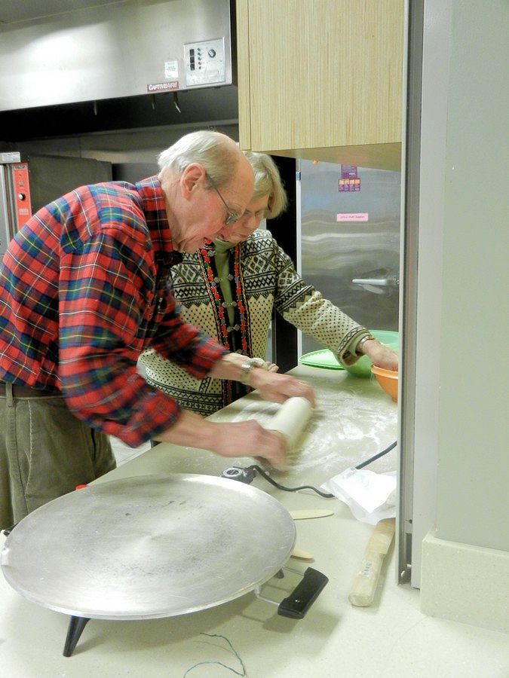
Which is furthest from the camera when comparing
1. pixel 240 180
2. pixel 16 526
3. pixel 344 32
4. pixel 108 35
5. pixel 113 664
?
pixel 108 35

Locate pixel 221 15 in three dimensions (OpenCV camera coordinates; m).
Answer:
(-0.15, -1.42, 2.55)

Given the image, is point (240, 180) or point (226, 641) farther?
point (240, 180)

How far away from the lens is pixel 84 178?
331cm

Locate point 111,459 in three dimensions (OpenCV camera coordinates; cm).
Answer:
(-39, 33, 159)

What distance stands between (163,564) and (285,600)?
0.54 feet

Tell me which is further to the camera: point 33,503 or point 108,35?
point 108,35

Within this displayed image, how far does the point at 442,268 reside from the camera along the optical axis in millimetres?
716

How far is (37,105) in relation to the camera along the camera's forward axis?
3.07m

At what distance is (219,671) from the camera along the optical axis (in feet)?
2.19

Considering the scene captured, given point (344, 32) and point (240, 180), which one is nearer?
point (344, 32)

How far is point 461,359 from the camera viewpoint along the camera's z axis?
711 millimetres

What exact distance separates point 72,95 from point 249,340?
1.84m

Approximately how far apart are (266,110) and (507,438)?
2.42 ft

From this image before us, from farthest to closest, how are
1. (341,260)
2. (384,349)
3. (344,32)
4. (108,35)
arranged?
1. (341,260)
2. (108,35)
3. (384,349)
4. (344,32)

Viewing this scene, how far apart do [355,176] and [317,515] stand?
2556 mm

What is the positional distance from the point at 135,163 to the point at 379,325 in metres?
1.69

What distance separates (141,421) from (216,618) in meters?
0.38

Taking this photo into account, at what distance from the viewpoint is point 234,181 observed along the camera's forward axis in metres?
1.22

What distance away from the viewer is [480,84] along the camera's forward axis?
2.14ft

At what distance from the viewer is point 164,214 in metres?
1.21

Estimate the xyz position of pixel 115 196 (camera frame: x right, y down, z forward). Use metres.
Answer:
(-0.26, -0.27, 1.09)

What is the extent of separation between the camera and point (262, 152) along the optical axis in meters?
1.15
